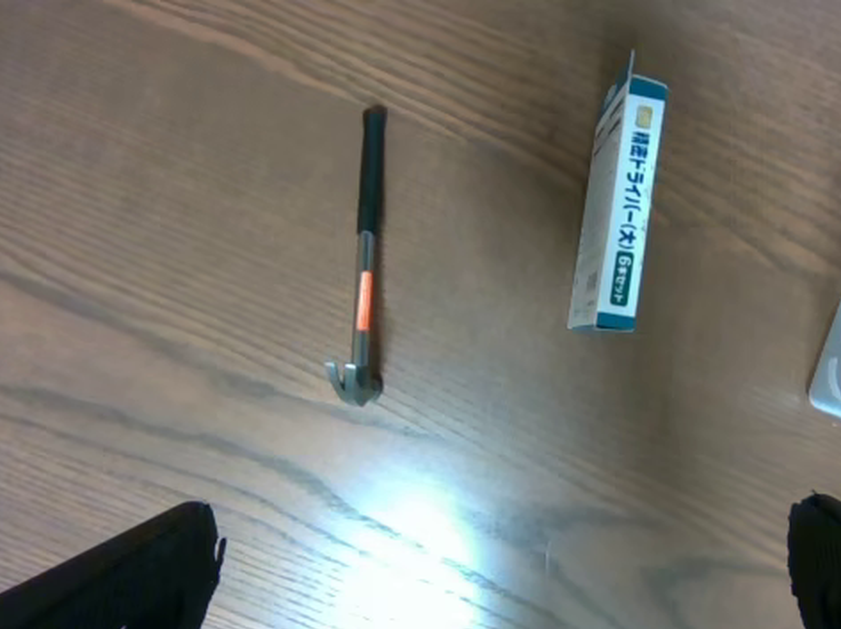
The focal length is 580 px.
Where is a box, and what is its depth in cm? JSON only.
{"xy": [630, 125], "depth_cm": 30.0}
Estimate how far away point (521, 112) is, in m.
0.377
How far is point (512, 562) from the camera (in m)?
0.363
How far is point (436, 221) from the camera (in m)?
0.372
